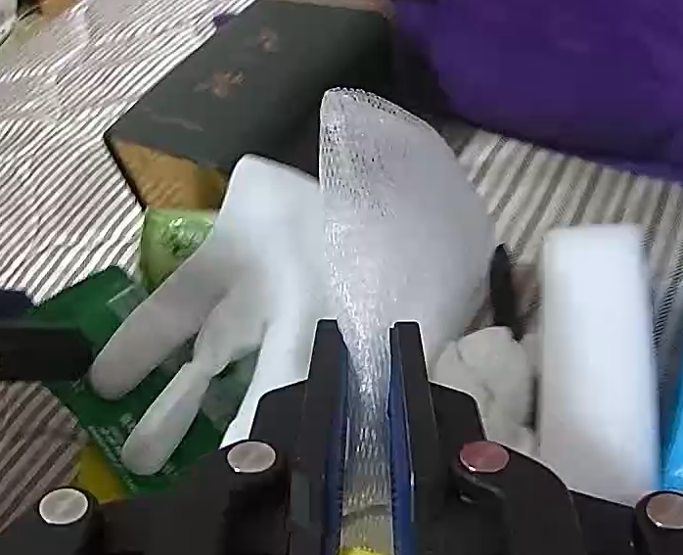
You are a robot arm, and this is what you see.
1. the camera and the white glove at pixel 206,301 more than 5 inches apart?
yes
2. How far into the scene is the point at 41,285, counting from the camera?
about 10.8 inches
3. Along the viewing direction, how far away is the point at 313,111?
about 8.7 inches
4. How far do you reckon the white glove at pixel 206,301 is from the point at 375,465?
about 3.5 inches
5. Estimate the camera's range to the point at 249,293.
about 7.3 inches
6. Is the point at 451,76 more than 20 inches from where the picture was taken?
no
7. The point at 375,465 vs the point at 173,306: is the first one nearer the camera?
yes
8. So how far away from us is the point at 469,94 in this picture?
about 10.2 inches
